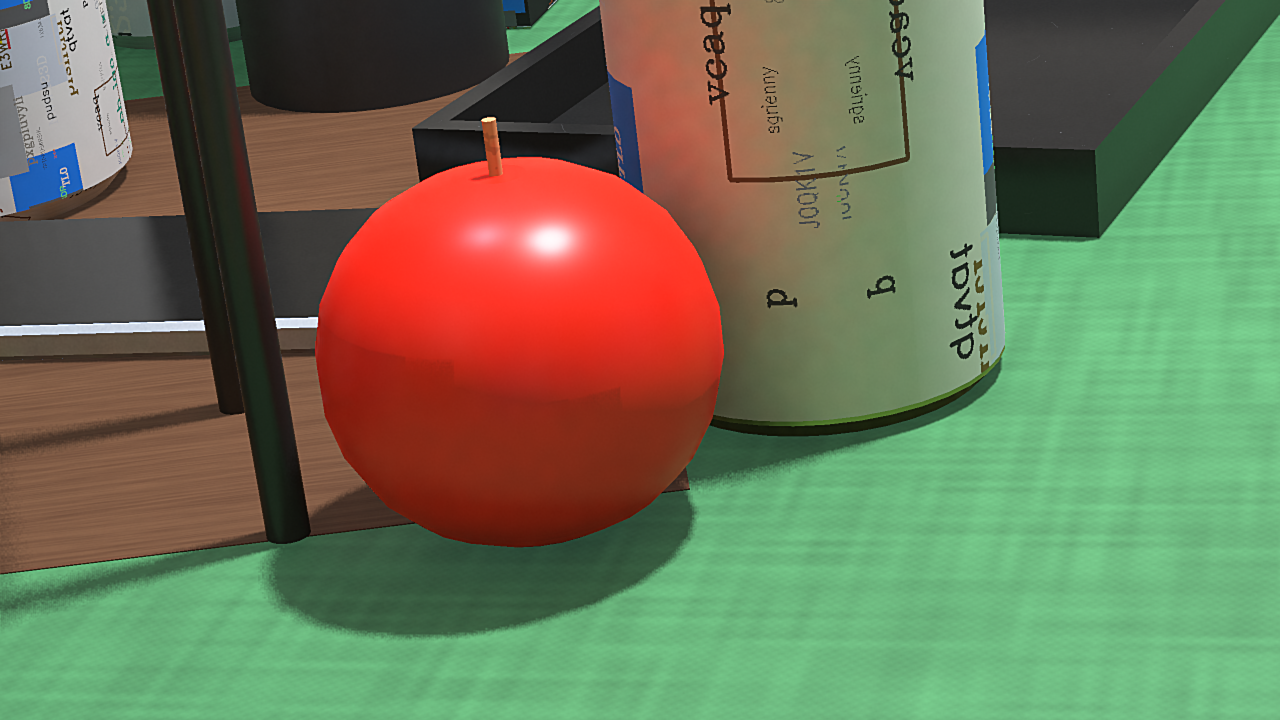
Pixel 768,247 is at a depth of 53cm.
Looking at pixel 1107,122 and pixel 725,111, the camera sits closer to pixel 725,111.
From the lens, pixel 152,379 is about 62cm away.
